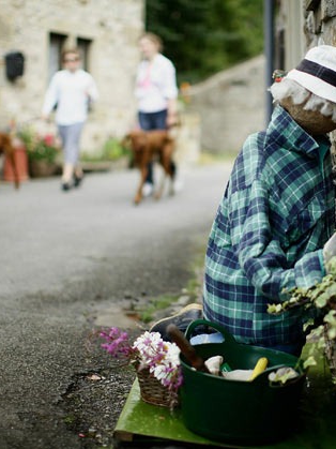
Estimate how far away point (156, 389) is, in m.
2.91
